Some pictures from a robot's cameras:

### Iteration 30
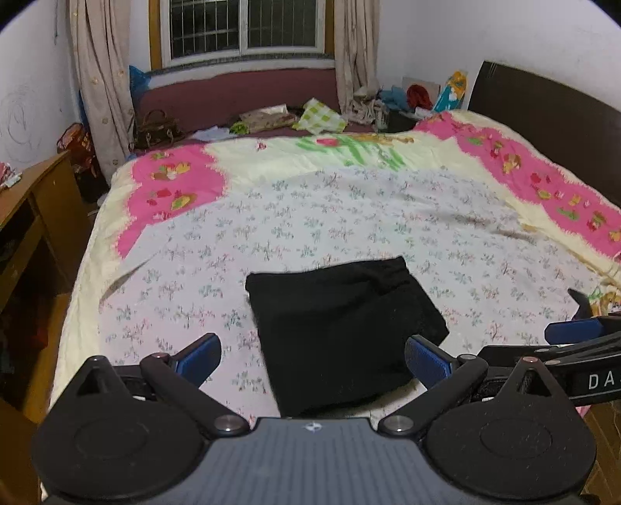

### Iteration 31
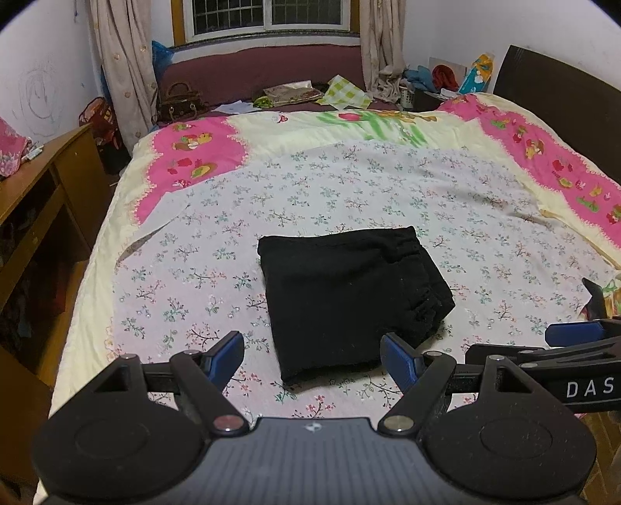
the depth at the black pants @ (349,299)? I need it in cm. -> around 39.4 centimeters
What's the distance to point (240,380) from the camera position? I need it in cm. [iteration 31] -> around 34.5 centimeters
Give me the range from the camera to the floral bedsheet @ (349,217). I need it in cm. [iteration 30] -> around 67.9 centimeters
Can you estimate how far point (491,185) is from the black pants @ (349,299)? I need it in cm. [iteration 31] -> around 66.1 centimeters
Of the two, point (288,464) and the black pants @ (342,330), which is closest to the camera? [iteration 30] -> point (288,464)
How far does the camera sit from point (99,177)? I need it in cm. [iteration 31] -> around 98.3 centimeters
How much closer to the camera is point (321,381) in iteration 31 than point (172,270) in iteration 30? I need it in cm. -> 17.2 centimeters
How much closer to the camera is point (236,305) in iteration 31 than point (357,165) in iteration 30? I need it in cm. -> 40.0 centimeters
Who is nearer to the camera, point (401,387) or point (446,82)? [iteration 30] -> point (401,387)
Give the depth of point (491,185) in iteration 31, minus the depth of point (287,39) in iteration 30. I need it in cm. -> -107.0 centimeters
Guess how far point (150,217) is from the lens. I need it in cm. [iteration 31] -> around 58.8 centimeters
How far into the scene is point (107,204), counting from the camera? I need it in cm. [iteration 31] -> around 105.0 centimeters
